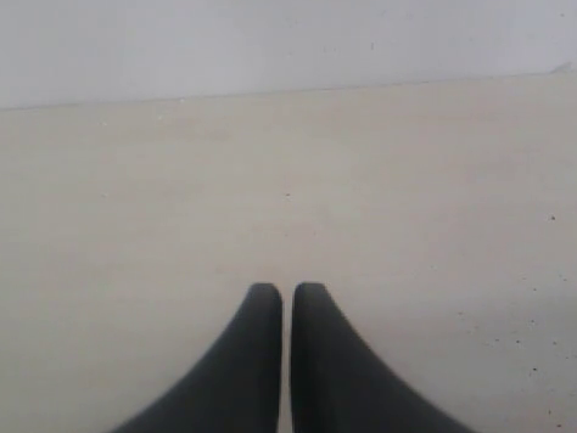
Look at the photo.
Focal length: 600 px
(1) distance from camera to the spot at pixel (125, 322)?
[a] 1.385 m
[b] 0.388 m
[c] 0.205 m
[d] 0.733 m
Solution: [b]
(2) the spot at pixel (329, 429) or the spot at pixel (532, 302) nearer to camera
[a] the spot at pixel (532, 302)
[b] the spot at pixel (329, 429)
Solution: [b]
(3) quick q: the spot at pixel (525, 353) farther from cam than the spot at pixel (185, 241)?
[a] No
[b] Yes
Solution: [a]
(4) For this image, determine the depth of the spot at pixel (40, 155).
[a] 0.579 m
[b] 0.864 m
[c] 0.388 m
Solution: [a]
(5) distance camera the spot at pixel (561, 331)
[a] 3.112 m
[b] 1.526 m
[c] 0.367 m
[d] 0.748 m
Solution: [c]
